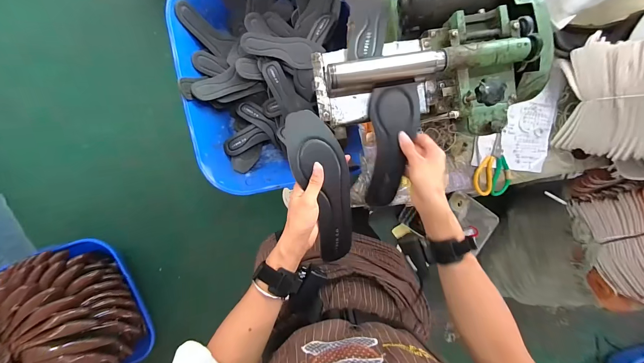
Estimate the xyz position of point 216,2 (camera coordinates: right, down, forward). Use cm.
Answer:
(-28.8, -48.5, 75.8)

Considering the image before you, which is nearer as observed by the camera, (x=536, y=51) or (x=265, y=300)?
(x=265, y=300)

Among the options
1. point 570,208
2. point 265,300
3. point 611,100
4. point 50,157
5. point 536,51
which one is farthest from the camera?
point 50,157

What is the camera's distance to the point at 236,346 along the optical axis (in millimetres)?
342

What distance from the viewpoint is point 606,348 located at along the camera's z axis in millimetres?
1501

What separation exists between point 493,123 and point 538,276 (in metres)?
0.876

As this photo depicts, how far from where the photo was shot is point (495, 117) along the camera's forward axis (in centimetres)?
47.4

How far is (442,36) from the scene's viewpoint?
0.457 meters

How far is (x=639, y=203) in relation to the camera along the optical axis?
685 millimetres

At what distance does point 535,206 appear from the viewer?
1.018m

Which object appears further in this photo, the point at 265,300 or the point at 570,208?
the point at 570,208

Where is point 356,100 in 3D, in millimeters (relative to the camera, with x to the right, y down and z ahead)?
(57, -135, 465)

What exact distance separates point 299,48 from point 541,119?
664 mm

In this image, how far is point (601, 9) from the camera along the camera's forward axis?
2.116 ft

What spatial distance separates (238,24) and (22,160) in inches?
53.96

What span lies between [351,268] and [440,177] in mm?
208

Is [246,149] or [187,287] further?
[187,287]

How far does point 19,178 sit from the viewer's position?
135.4 cm

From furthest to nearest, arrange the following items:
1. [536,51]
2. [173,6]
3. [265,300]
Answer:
[173,6]
[536,51]
[265,300]

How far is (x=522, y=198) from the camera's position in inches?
42.56

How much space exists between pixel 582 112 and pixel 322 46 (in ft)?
2.118

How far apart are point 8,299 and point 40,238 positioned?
1.658 feet

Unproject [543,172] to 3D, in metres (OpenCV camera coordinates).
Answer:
(0.603, -0.025, 0.760)
